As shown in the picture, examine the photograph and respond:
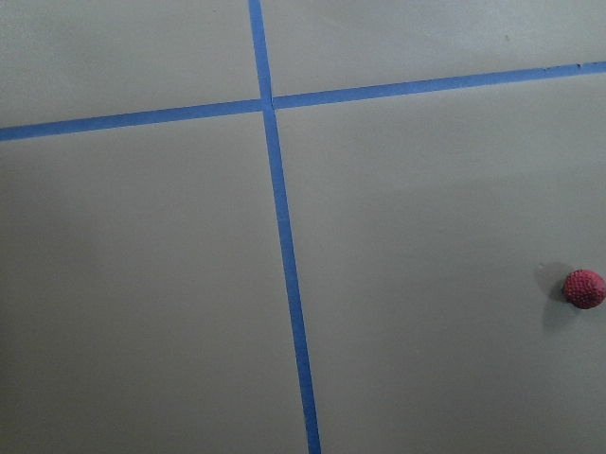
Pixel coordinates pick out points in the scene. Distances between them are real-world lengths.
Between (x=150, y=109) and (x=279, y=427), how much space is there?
0.872 feet

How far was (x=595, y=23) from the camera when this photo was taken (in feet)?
1.213

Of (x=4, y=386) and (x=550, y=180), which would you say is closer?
(x=4, y=386)

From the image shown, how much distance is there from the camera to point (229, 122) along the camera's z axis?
344mm

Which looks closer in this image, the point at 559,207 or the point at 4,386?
the point at 4,386

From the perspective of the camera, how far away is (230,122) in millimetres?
344

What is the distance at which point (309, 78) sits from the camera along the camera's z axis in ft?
1.147

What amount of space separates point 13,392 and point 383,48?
0.389 m

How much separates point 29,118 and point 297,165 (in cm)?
20.6

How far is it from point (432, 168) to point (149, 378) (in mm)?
275

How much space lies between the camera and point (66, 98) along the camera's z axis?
33.6 centimetres

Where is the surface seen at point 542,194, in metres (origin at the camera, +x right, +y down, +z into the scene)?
(0.196, -0.029, 0.362)

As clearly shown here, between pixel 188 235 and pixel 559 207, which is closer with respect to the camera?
pixel 188 235

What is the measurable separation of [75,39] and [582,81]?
1.349 ft

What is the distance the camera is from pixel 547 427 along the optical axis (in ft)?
1.172

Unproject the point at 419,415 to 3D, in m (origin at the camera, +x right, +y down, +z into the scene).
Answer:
(0.092, 0.148, 0.350)

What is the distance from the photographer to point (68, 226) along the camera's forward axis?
0.333 metres

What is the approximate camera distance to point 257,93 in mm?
346

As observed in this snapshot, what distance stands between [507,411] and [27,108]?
0.445 meters

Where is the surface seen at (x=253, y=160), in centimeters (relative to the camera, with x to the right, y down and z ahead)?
(-3.9, -5.4, 34.5)

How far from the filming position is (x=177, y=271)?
33.9 cm
